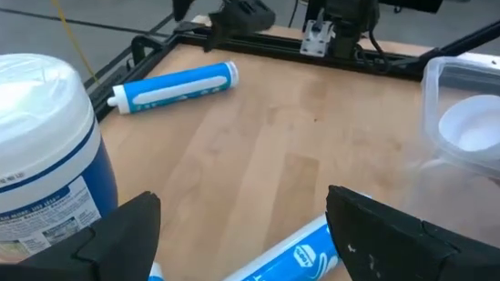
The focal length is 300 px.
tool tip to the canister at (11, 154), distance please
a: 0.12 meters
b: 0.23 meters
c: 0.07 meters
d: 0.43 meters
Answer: a
